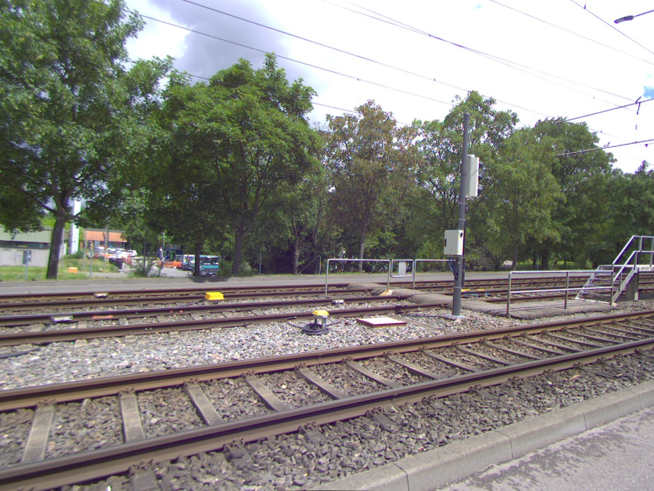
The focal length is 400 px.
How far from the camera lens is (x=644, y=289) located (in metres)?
15.6

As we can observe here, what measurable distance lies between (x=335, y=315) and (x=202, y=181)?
10.8m

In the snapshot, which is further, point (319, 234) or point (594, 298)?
point (319, 234)

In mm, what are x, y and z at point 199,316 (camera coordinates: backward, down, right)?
(-7907, 1340, -2511)

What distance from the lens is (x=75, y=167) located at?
1529cm

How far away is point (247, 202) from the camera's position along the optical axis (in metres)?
20.8

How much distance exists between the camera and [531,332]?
747 cm

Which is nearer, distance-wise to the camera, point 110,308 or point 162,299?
point 110,308

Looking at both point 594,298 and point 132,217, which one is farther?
point 132,217

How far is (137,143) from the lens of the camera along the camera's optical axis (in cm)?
1372

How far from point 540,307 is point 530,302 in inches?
26.9

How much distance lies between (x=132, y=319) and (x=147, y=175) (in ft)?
36.2

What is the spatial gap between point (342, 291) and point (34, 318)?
7.66 meters

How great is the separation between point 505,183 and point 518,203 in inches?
132

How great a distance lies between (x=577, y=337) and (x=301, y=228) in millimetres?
27110

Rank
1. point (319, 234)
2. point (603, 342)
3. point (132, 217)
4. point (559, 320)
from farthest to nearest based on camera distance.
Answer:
point (319, 234) > point (132, 217) > point (559, 320) > point (603, 342)

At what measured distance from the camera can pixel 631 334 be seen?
7.52 m

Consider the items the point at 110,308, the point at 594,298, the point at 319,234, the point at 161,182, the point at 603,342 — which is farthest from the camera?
the point at 319,234

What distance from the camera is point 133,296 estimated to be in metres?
9.18

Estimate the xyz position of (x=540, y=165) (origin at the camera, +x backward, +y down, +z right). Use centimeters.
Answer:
(-2802, -536, 1489)

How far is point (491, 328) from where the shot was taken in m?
6.95

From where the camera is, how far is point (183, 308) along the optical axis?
8.24m

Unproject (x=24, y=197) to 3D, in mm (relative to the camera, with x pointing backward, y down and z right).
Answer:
(-16352, -1887, -12243)
